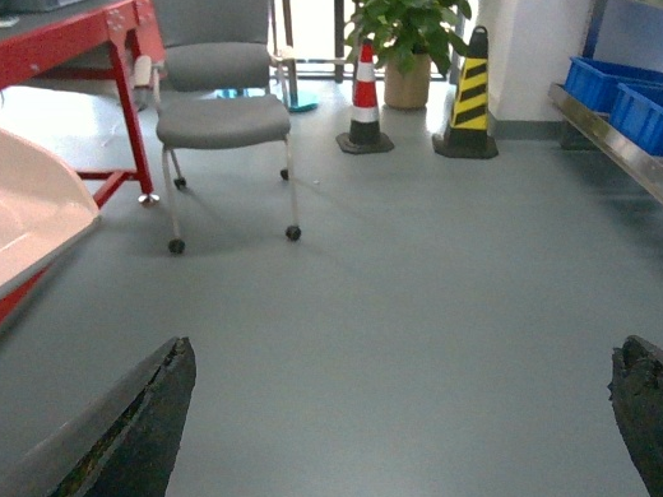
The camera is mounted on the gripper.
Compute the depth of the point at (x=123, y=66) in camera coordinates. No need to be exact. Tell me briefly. Somewhere near 200 centimeters.
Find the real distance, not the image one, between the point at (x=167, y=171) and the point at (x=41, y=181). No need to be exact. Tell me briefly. approx 167 centimeters
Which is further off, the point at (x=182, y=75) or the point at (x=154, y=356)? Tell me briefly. That's the point at (x=182, y=75).
